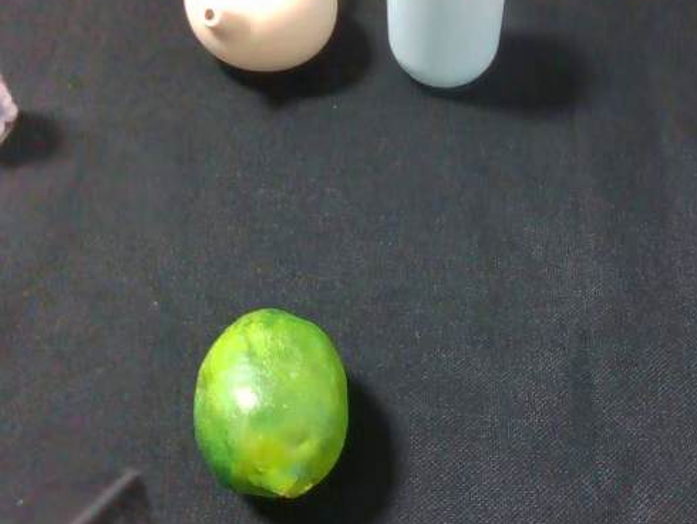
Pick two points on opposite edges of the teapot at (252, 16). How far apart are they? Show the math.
True size: about 8.4 cm
Edges: (187, 16), (336, 16)
Size in the image = 336 - 187 = 149 px
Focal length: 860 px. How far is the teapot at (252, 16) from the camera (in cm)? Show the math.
Distance from the camera = focal length * true size / size in the image = 860 * 8.4 / 149 = 48.5 cm
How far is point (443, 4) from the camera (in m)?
0.474
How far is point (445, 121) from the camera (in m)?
0.513
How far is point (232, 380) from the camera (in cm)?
34.5
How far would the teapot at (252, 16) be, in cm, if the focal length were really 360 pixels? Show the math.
Distance from the camera = focal length * true size / size in the image = 360 * 8.4 / 149 = 20.3 cm
